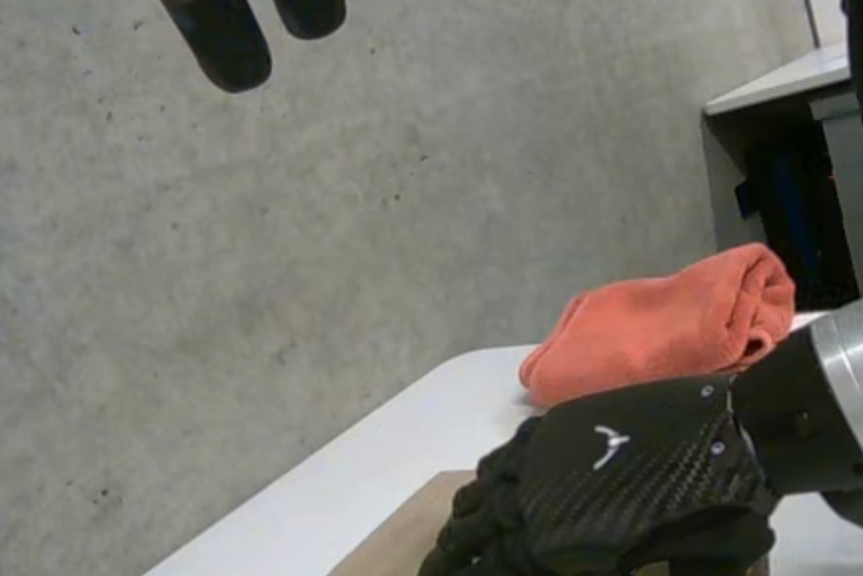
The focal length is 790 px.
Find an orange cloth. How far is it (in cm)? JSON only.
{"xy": [716, 317], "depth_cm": 60.5}
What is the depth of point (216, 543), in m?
0.664
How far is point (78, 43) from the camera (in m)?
0.669
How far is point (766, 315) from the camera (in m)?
0.635
